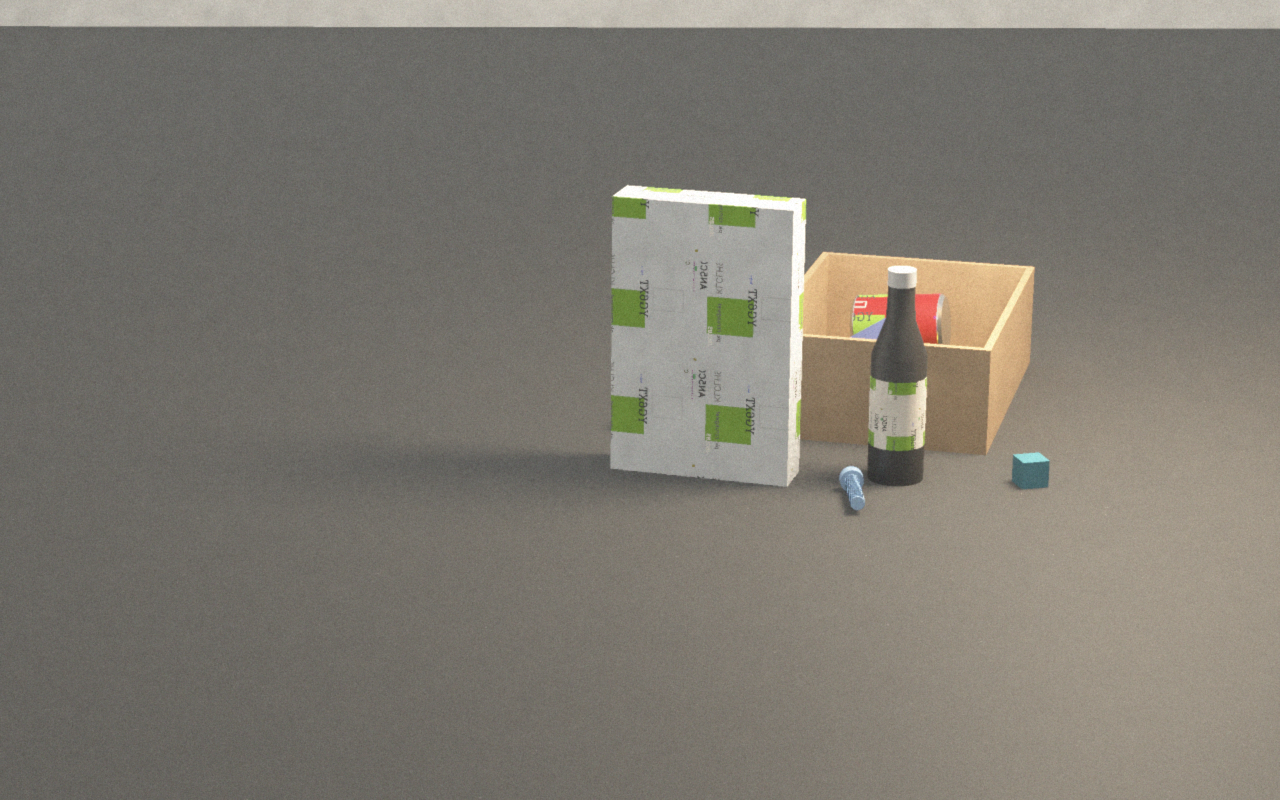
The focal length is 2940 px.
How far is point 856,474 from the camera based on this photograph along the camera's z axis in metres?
3.111

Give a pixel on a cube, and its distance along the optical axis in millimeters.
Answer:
(1030, 471), 3126 millimeters

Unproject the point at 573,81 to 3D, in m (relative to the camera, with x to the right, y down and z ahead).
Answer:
(-0.120, -0.573, 5.293)

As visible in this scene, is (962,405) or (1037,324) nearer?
(962,405)

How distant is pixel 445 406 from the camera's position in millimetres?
3398

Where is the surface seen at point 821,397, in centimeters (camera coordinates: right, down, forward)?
(20.2, -0.3, 327.1)

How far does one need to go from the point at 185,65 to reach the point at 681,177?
1.271 metres

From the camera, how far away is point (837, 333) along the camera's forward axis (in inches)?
143.15

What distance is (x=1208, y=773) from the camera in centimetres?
243.5

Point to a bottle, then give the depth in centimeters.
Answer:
(898,388), 310.5 centimeters

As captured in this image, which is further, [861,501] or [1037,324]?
[1037,324]

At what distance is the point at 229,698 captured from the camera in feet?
8.430

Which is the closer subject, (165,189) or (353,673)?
(353,673)

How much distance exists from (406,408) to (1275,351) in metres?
1.090

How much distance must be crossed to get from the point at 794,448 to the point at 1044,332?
68.5 centimetres

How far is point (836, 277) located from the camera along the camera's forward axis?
3.616 meters

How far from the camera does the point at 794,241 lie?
3.058 meters

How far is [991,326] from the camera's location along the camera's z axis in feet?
11.759

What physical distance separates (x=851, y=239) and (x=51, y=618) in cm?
172.1
